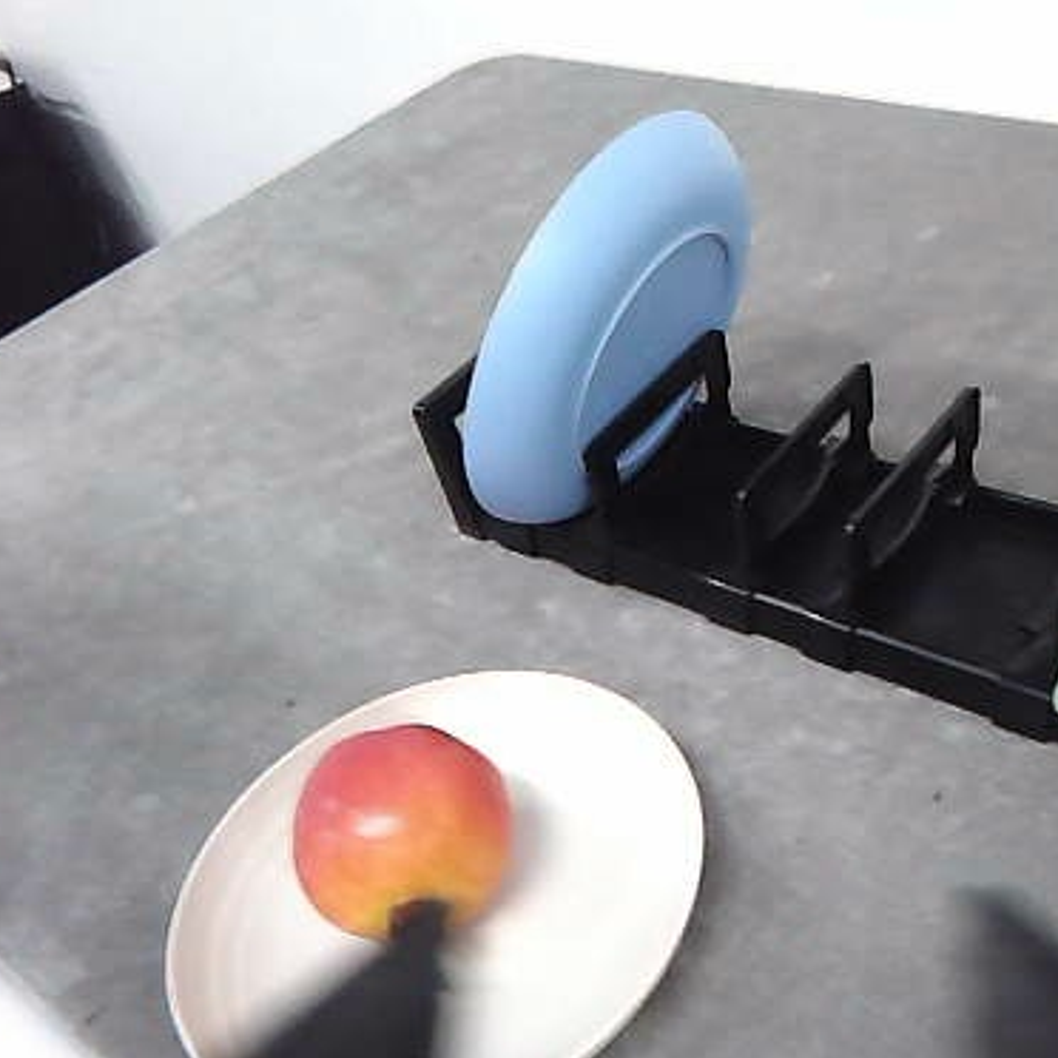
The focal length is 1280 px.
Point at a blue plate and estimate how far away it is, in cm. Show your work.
Position in the image: (629, 268)
Opposite edges: (471, 483), (731, 148)
Apparent size = sqrt((731 - 471)^2 + (483 - 148)^2) = 424 px
Real size ≈ 18.3 cm
Depth = focal length * real size / apparent size = 1280 * 18.3 / 424 = 55.2 cm
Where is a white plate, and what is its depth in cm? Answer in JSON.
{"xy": [553, 971], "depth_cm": 46.5}
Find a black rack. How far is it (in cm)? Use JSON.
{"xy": [920, 575], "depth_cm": 57.6}
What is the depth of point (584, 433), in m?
0.555
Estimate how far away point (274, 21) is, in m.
1.300
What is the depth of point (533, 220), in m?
0.897
